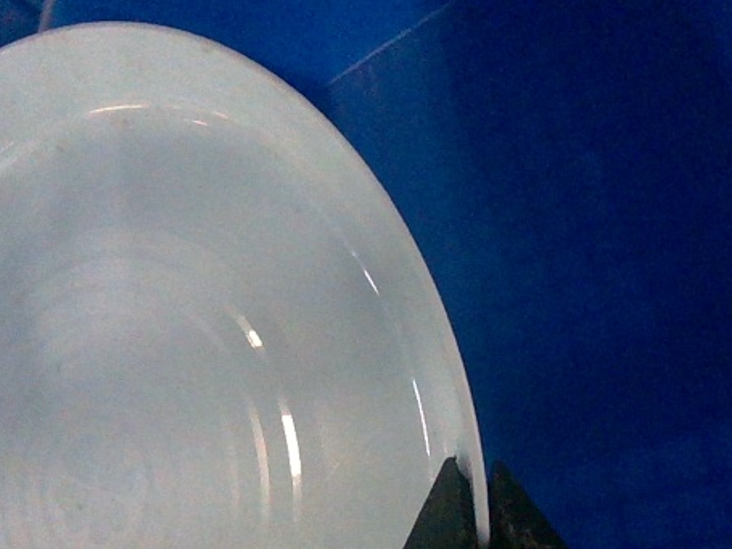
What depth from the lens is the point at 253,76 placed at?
0.11 m

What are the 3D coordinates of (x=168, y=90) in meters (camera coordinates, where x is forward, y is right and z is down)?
(0.132, -0.038, -0.035)

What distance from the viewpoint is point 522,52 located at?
1.277 ft

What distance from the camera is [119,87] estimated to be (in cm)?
13.6

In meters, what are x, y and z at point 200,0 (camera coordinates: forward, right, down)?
(0.419, -0.101, -0.167)

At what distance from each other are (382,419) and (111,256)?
7.3cm

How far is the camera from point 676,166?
311mm

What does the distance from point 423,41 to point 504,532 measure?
0.41 metres

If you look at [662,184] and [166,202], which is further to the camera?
[662,184]

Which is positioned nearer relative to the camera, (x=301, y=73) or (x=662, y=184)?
(x=662, y=184)

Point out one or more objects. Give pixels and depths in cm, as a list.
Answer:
- blue tray (628, 255): 30.8 cm

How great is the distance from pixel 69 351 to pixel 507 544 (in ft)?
0.36

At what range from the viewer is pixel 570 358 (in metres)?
0.31

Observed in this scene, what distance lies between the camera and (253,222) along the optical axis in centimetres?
12.8

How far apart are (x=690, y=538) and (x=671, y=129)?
19.6 cm

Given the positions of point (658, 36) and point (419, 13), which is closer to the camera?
point (658, 36)

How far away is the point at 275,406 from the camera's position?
4.83 inches

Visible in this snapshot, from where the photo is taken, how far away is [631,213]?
31.6cm
